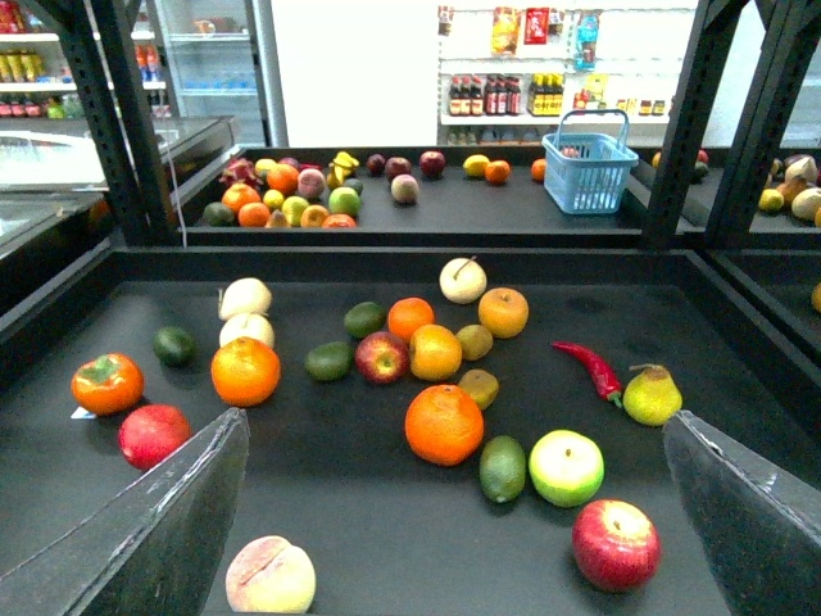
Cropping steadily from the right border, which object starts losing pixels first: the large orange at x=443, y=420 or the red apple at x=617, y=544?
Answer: the red apple
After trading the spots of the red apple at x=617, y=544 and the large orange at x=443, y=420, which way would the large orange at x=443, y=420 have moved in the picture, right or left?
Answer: right
